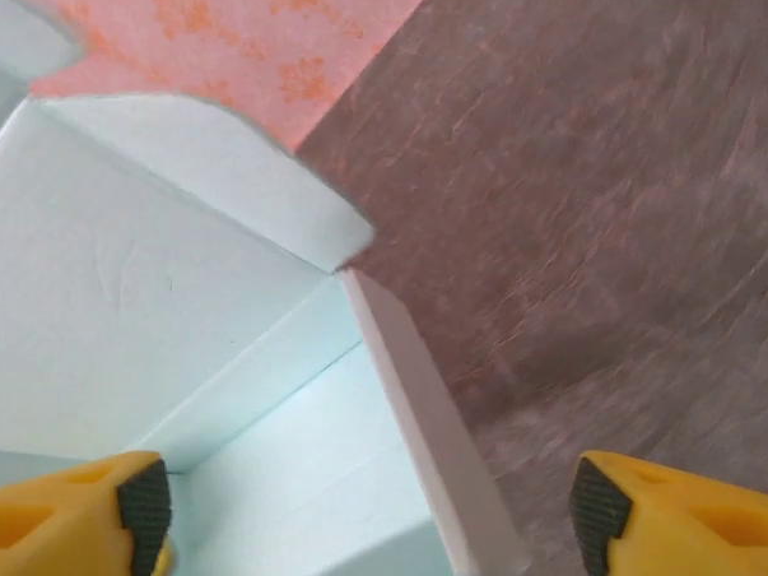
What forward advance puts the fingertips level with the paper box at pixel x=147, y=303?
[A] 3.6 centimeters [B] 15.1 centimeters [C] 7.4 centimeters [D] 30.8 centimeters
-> C
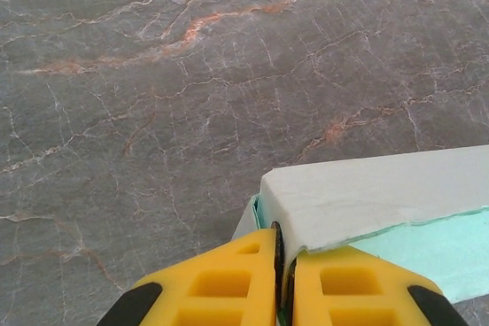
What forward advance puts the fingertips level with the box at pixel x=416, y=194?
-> 1.2 centimeters
